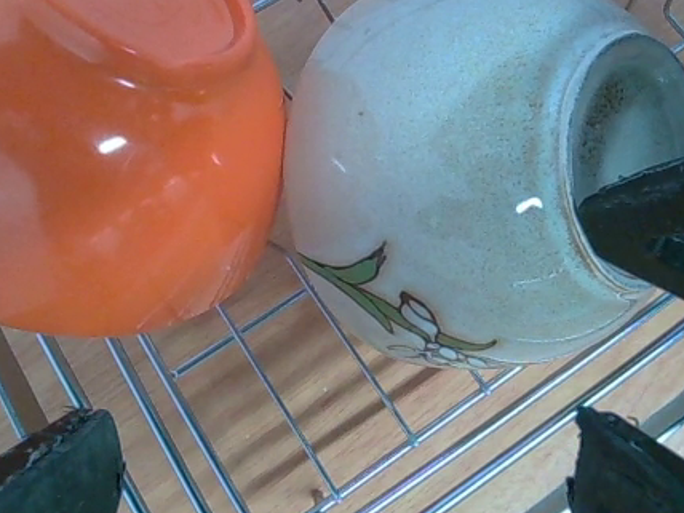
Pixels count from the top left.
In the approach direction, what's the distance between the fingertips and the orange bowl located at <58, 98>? 4.9 cm
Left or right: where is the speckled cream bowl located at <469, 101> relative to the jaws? right
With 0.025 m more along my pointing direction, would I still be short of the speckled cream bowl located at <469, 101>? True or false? true
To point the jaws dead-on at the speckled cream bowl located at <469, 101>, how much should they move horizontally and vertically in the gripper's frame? right by 2.6 cm, up by 3.8 cm
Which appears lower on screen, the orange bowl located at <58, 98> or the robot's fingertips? the robot's fingertips
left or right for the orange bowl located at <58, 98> left
